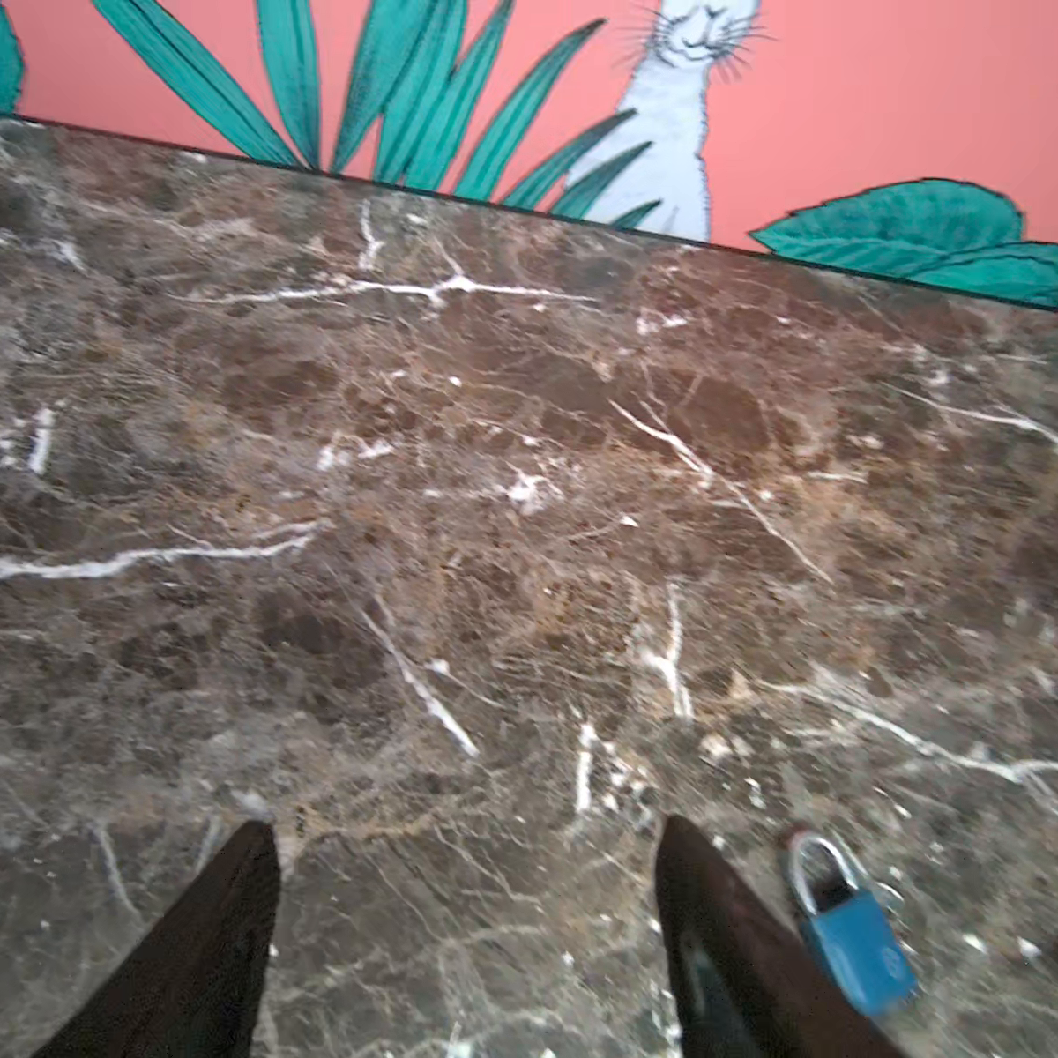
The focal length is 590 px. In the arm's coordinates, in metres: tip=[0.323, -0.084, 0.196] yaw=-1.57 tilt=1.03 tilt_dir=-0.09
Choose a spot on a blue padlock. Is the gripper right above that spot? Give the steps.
Blue padlock: at (851, 936)
Where the gripper would land: (386, 887)
Error right in the picture ≈ 0.201 m
Error up in the picture ≈ -0.019 m
Picture right, in the arm's axes = (cos(yaw), sin(yaw)) = (cos(-1.57), sin(-1.57)) = (0.001, -1.000)
Picture up, in the arm's axes = (-sin(yaw), cos(yaw)) = (1.000, 0.001)
Move = error right · picture right + error up · picture up = 0.201 · (0.001, -1.000) + (-0.019) · (1.000, 0.001) = (-0.019, -0.201) m
Target = tip + move = (0.323, -0.084) + (-0.019, -0.201) = (0.304, -0.285) m
Length of the move = √((-0.019)² + (-0.201)²) = 0.202 m
Lined up (within 0.02 m)? 0.202 ≥ 0.02, so no
